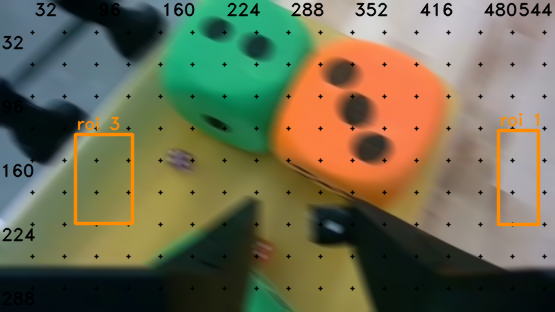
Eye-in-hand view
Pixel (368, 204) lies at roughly 3.8 inches from the camera.
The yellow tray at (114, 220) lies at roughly 8.3 inches from the camera.
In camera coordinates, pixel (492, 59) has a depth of 10.7 inches.
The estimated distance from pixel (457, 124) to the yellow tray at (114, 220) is 11.7 inches.
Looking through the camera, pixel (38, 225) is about 8.1 inches away.
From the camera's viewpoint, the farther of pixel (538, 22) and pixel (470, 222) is pixel (538, 22).
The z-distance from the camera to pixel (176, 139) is 9.2 inches.
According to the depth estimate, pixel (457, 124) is 9.8 inches from the camera.
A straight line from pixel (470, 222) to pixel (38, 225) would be 13.0 inches long.
